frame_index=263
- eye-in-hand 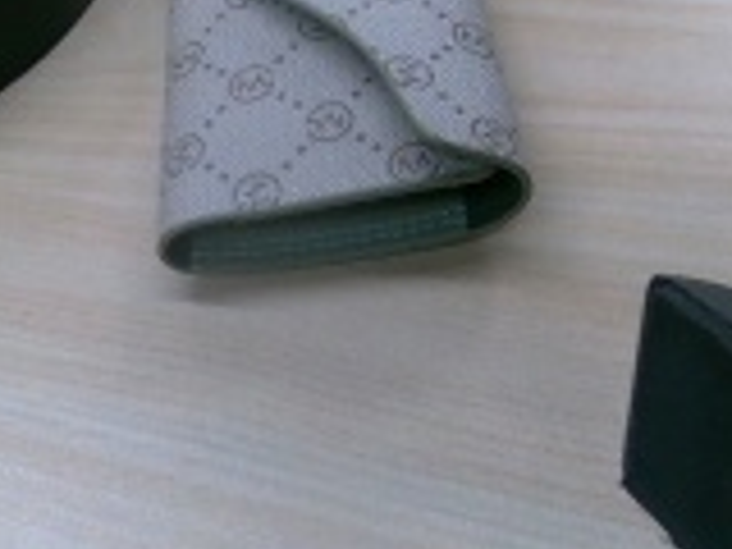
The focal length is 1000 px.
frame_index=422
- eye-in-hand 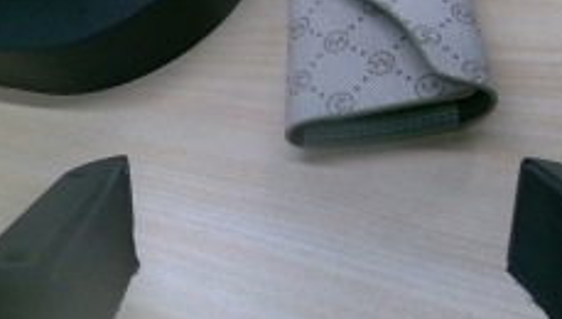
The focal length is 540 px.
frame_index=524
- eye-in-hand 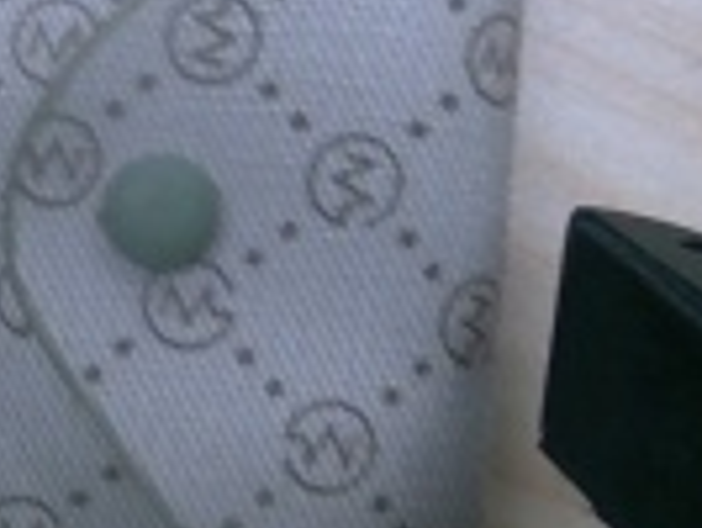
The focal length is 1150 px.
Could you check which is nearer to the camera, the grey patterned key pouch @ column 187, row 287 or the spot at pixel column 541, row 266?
The grey patterned key pouch @ column 187, row 287.
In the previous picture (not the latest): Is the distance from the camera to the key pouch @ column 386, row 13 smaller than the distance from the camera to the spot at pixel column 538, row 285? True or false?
False.
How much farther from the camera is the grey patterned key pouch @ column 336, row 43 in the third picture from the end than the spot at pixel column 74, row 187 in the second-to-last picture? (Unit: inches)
4 inches.
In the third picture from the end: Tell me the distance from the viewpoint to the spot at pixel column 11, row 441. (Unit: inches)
7 inches.
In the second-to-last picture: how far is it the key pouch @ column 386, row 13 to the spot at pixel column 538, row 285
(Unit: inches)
4 inches.
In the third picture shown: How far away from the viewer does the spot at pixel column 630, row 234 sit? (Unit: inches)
4 inches.
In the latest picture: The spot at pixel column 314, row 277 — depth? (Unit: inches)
4 inches.
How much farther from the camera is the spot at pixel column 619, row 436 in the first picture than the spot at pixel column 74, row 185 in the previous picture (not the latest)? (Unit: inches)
3 inches.
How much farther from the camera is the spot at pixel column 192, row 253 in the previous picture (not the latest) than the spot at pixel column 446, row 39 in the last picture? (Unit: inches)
3 inches.
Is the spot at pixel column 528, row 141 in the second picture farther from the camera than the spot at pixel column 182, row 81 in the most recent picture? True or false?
True.
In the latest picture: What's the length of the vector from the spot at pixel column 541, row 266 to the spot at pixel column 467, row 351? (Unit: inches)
1 inch.
